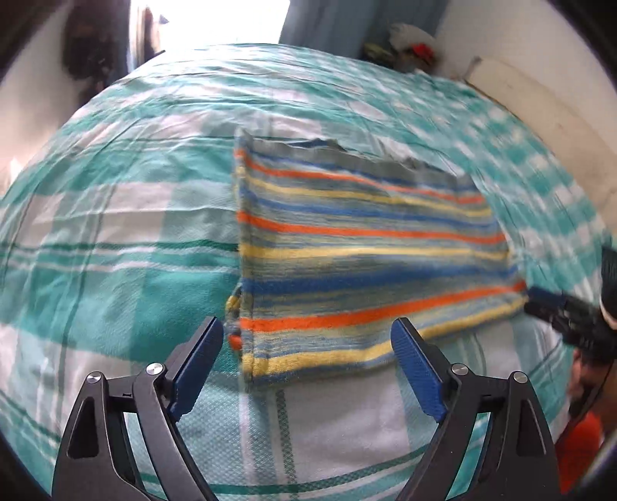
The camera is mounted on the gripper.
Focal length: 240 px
### How far is the surface at x=280, y=426 from me, looking through this camera?
10.9 cm.

### How far is the surface at x=369, y=142 from me, looking through this camera?
33.3 cm.

### How far is the surface at x=279, y=239 from me, looking through this camera?
18.4 cm.

### How far is the surface at x=194, y=306 from me, looking through this camera?
14.3 cm.

### How far is the surface at x=229, y=300 from me, looking through this camera?
14.9 cm.

